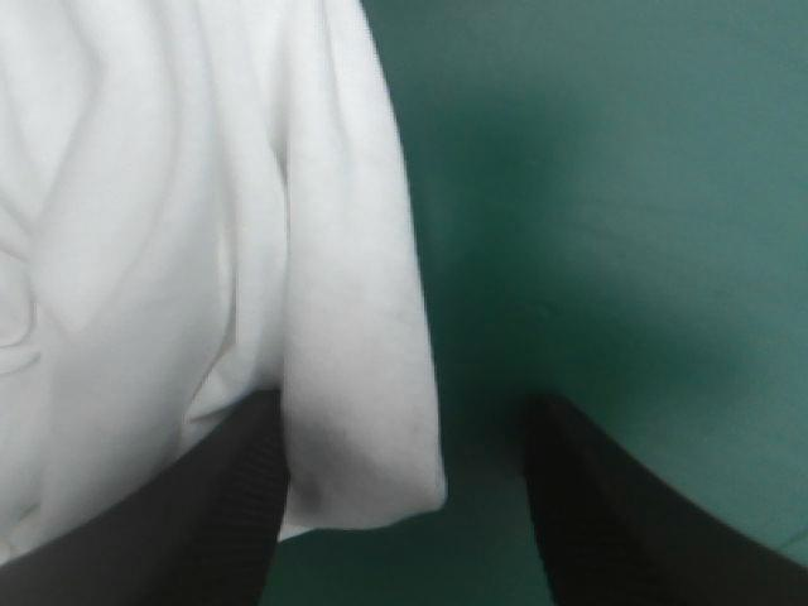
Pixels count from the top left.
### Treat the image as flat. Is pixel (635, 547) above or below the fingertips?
below

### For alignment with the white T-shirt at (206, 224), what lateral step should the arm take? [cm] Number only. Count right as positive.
-3.4

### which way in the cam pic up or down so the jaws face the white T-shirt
up

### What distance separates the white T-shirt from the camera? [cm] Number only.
10.4

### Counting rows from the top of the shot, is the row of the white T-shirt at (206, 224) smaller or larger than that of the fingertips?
smaller

